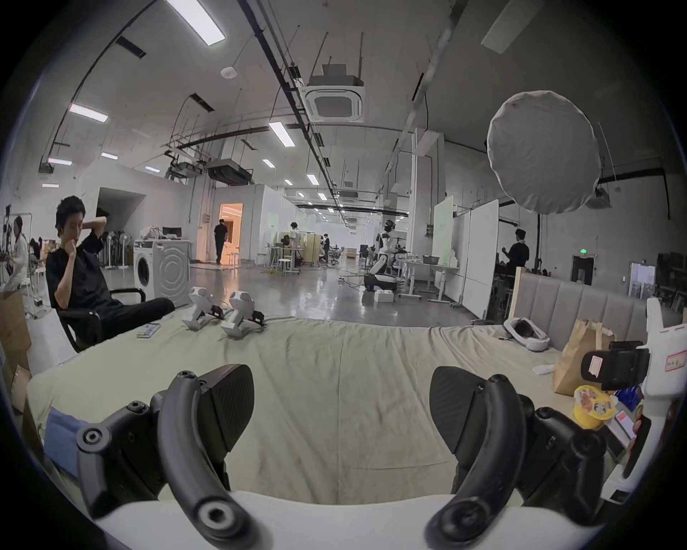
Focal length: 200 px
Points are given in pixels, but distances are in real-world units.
distance from the spot at pixel 504,292 to the spot at pixel 198,135 ... 8.64 m.
range to the spot at pixel 440,328 ... 1.00 m.
the spot at pixel 363,155 → the spot at pixel 373,169 length ... 0.68 m.
distance camera to the spot at pixel 198,135 ... 4.05 m.
the spot at pixel 269,167 distance to camera ... 6.76 m.
d(the spot at pixel 269,167, the spot at pixel 440,328) ... 8.02 m.
the spot at pixel 363,155 distance from viewpoint ... 6.35 m.
